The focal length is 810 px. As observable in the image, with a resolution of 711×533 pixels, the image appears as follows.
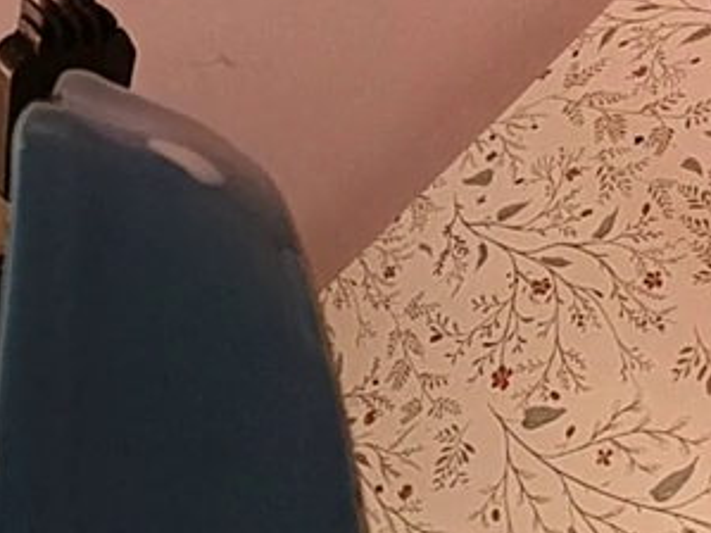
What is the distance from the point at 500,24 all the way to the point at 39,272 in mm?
764

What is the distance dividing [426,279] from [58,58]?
20.24 inches

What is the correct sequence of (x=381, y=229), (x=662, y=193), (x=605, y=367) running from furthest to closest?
(x=381, y=229)
(x=662, y=193)
(x=605, y=367)

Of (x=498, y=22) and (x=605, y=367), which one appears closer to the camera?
(x=605, y=367)

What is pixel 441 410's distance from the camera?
582 mm

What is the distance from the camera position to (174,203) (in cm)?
6.8

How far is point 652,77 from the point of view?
633mm

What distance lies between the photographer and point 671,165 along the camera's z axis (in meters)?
0.570

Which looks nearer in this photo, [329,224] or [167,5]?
[167,5]

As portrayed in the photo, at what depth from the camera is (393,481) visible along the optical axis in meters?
0.569

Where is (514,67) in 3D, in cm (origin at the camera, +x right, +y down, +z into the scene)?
(16.2, -19.8, 79.0)

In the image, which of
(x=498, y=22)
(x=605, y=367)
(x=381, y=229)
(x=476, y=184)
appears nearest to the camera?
(x=605, y=367)

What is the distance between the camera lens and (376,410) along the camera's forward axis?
0.622 meters

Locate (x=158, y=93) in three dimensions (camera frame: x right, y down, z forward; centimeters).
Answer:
(-16.5, -14.9, 66.9)

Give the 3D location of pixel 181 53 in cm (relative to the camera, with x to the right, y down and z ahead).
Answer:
(-14.2, -18.2, 66.2)

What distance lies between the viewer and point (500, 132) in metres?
0.722

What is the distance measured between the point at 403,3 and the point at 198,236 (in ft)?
2.279

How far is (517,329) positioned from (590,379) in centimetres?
8.0

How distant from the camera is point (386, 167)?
2.573 feet

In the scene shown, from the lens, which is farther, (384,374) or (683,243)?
(384,374)

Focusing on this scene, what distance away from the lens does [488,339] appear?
1.946 feet

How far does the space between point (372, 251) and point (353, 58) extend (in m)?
0.176

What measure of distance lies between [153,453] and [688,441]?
45.0cm
